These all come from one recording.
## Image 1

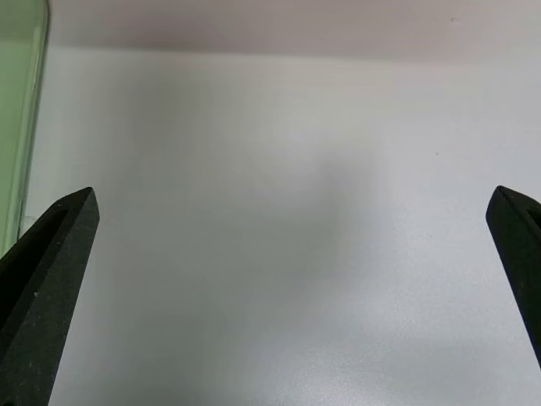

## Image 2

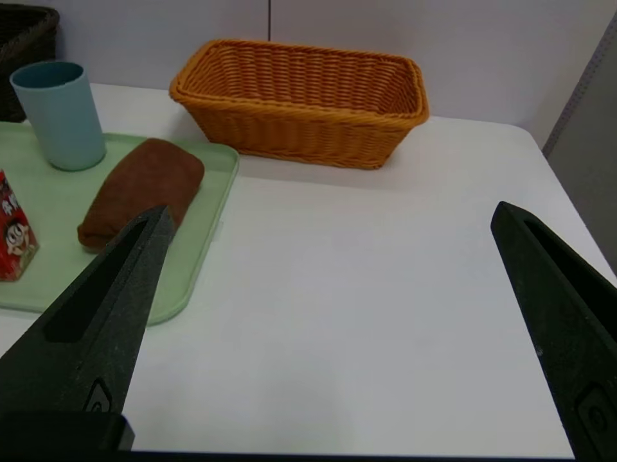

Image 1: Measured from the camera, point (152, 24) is 9.9 inches away.
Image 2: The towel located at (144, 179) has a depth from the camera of 15.0 inches.
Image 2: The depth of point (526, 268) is 4.0 inches.
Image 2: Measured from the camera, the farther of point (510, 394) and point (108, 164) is point (108, 164).
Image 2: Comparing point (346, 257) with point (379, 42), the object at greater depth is point (379, 42).
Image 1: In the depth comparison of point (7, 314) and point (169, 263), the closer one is point (7, 314).
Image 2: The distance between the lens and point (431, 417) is 11.8 inches.
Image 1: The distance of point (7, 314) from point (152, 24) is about 7.9 inches.
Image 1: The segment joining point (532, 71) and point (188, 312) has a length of 7.8 inches.
